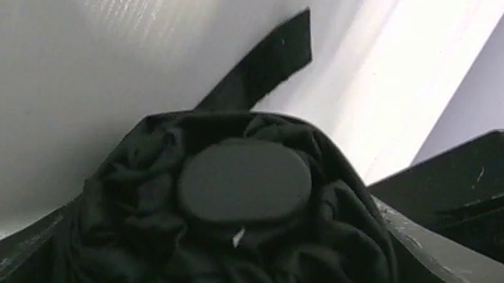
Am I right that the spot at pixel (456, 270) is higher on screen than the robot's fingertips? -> no
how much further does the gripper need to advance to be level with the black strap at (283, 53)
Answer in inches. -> 2.8 in
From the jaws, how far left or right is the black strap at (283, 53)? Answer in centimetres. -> right: 2.7 cm
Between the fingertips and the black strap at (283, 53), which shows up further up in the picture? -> the black strap at (283, 53)
